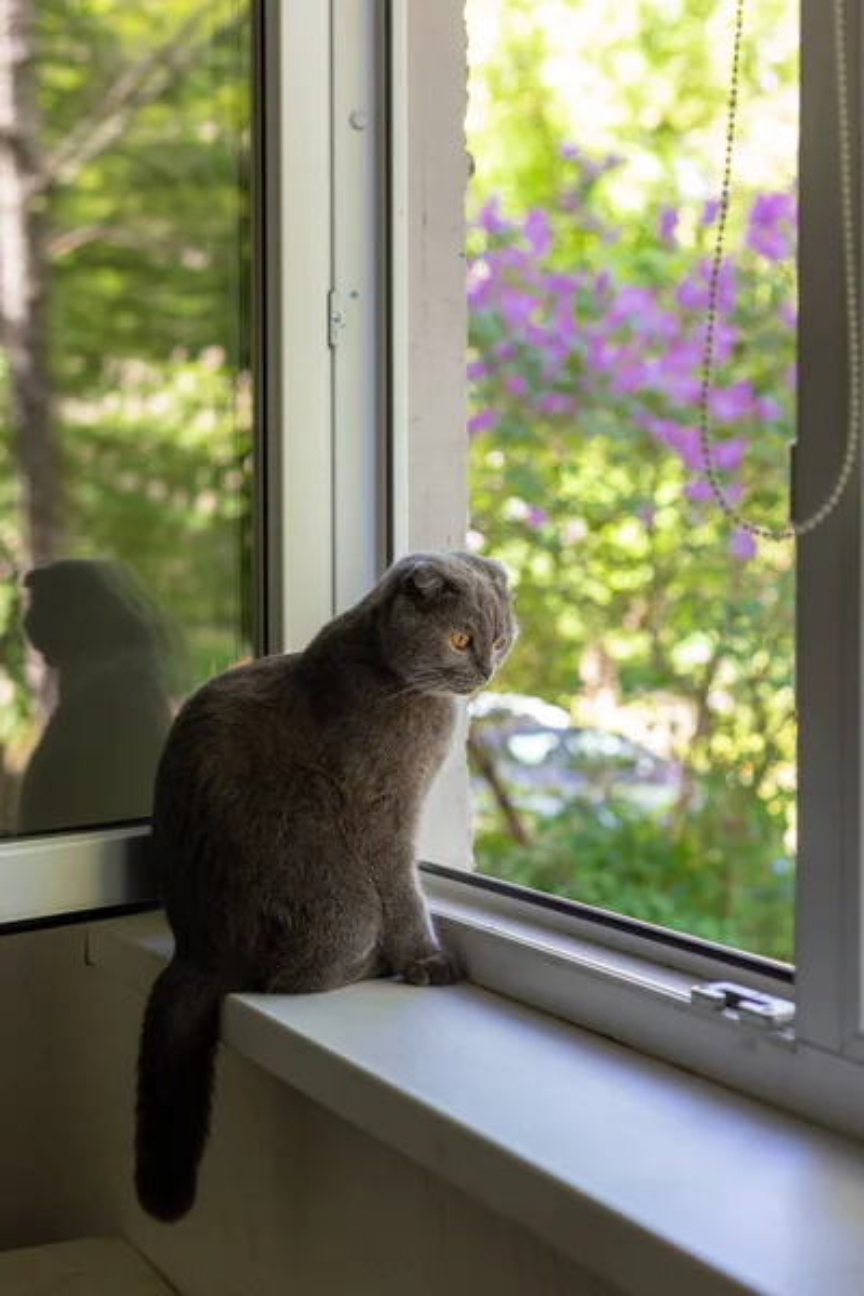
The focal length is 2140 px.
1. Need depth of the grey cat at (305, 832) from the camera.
around 1.50 m
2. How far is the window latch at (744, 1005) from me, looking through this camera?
around 1.31 m
